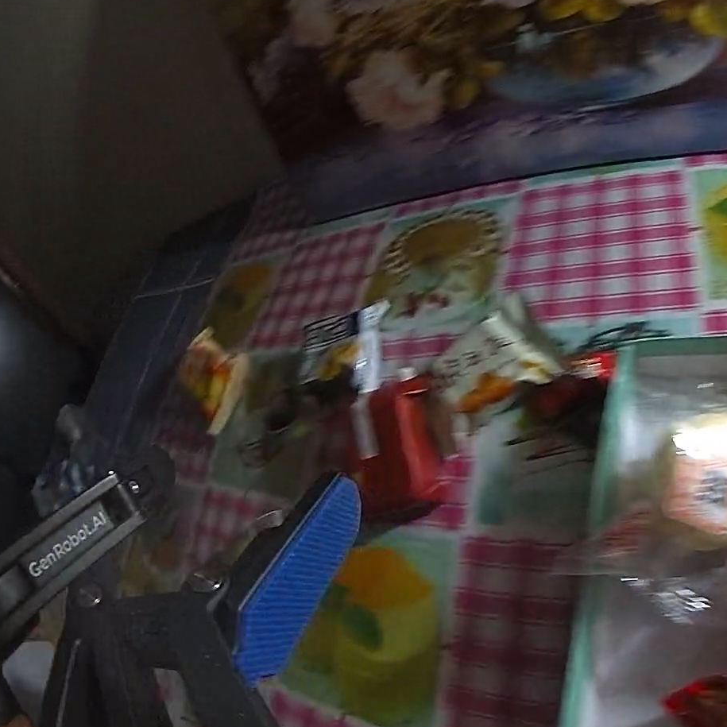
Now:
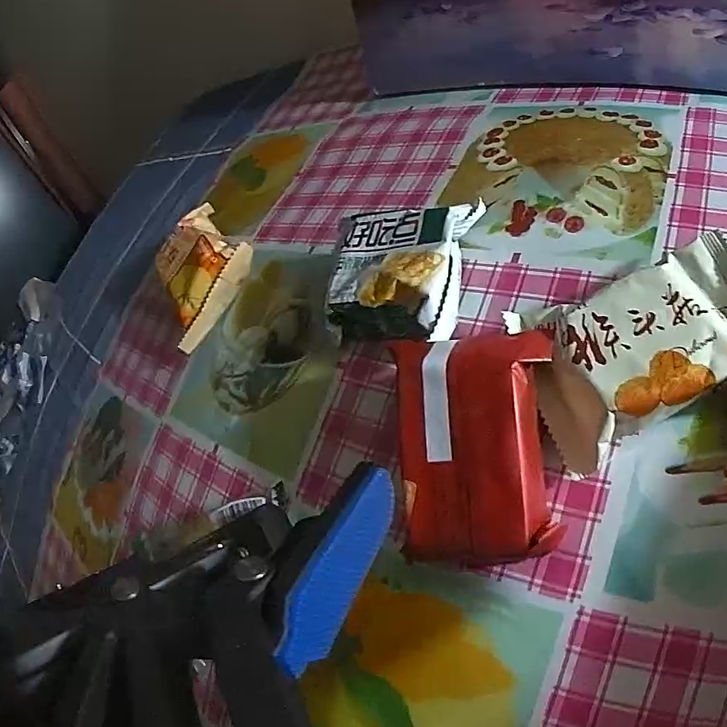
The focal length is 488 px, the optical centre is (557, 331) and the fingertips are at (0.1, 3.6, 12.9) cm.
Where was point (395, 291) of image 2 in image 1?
[339, 369]
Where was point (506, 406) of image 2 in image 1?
[397, 422]
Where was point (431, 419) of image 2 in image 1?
[362, 437]
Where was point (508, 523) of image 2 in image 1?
[406, 485]
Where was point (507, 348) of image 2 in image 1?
[397, 388]
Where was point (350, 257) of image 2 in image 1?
[310, 352]
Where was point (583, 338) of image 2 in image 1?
[440, 374]
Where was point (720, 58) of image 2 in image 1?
[537, 148]
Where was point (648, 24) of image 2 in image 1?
[481, 137]
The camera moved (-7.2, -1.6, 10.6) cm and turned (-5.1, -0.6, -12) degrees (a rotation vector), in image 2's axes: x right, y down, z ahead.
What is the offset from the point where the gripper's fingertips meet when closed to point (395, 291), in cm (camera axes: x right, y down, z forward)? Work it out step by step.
In image 1: (339, 369)
Lens distortion: too large to triangulate
Depth ≈ 18.1 cm
Right of the camera ≈ -6.3 cm
Down from the camera ≈ -1.5 cm
From the fingertips = (right, down, depth) − fingertips = (-6.3, -1.5, 18.1) − (0.1, 3.6, 12.9) = (-6.4, -5.1, 5.2) cm
Would closing now pinch that exact spot? no
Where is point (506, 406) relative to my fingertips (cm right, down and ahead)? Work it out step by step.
In image 1: (397, 422)
Lens distortion: too large to triangulate
Depth ≈ 14.1 cm
Right of the camera = (x − centre x) × depth / focal length = (506 − 557) × 14.1 / 488 = -1.5 cm
Down from the camera = (y − centre y) × depth / focal length = (406 − 331) × 14.1 / 488 = 2.2 cm
From the fingertips = (right, down, depth) − fingertips = (-1.5, 2.2, 14.1) − (0.1, 3.6, 12.9) = (-1.6, -1.4, 1.2) cm
Would closing now pinch that exact spot? no
